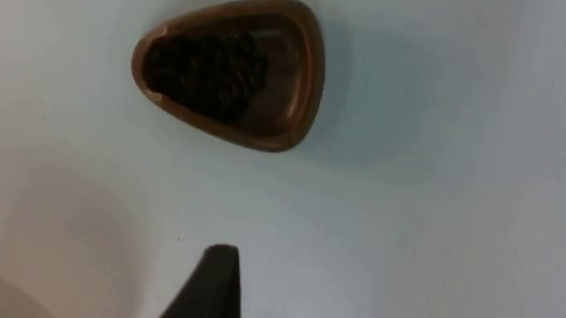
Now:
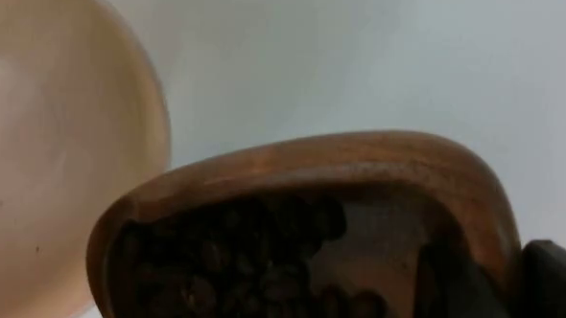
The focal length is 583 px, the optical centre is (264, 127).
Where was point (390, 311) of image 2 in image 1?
moved
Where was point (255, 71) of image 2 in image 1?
[245, 236]
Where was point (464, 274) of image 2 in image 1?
on the gripper
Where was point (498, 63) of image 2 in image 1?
[535, 180]
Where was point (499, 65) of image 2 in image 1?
[537, 182]
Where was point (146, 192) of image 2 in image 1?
moved
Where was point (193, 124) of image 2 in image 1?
hidden
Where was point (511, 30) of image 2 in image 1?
[548, 137]
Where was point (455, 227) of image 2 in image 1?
on the gripper
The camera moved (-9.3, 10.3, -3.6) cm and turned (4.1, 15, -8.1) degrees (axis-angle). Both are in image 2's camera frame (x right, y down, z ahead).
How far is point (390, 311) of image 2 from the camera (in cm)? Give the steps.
Match in image 1: it moved, so can't triangulate
Depth: about 13.0 cm
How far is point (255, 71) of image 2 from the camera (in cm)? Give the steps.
Match in image 1: (245, 236)
Lens distortion: small
With the camera's turn undone = (245, 236) rotated by (-4.1, -15, 8.1) degrees = (66, 271)
Disparity in y = 271 - 71 = 200 px
Pixels from centre = 271 - 127 = 144 px
Depth = (focal length * move down - pixels from centre * move ahead) / disparity = (583 * 10.3 - 144 * (-3.6)) / 200 = (6004.9 - (-518.4)) / 200 = 6523.3 / 200 = 32.6 cm
